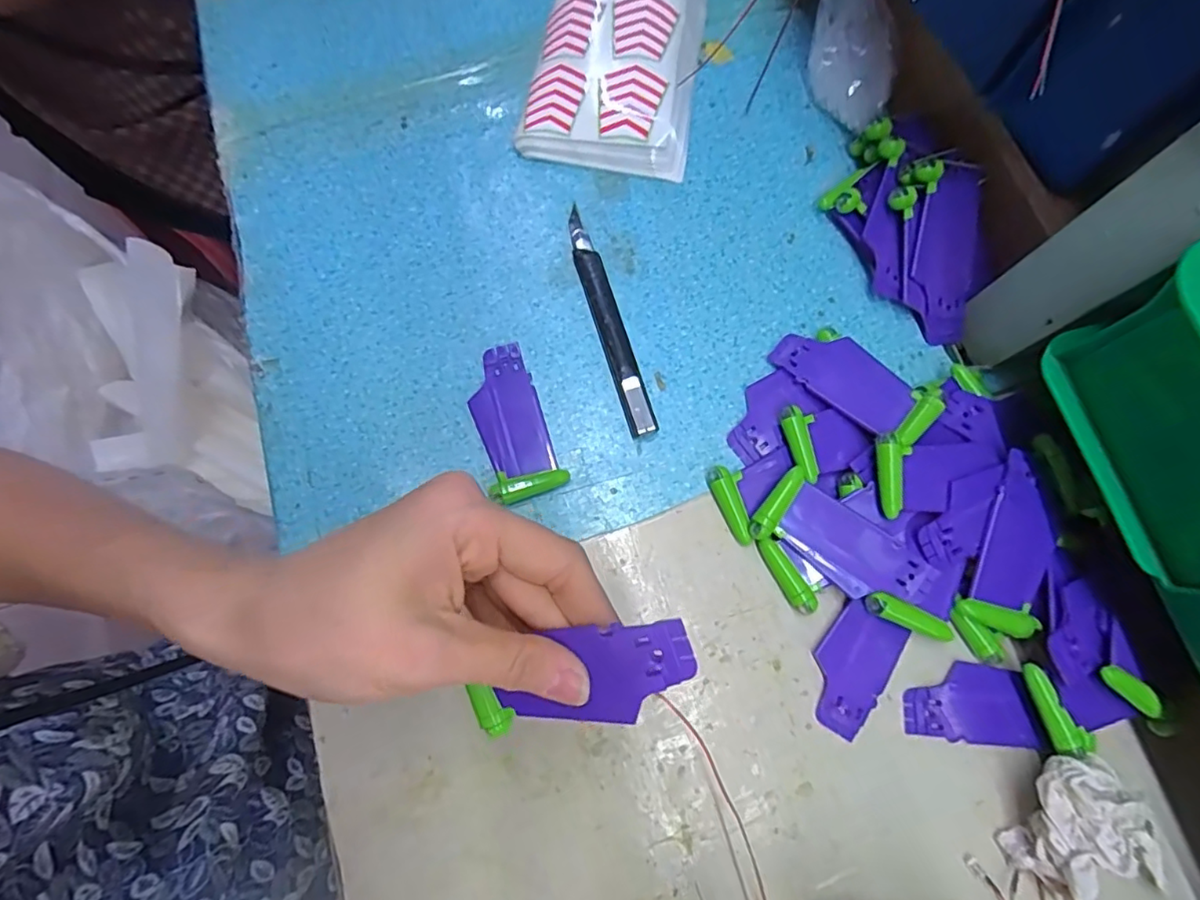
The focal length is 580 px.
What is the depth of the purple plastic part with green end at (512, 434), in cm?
33.2
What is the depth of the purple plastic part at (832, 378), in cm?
32.9
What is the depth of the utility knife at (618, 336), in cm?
34.6
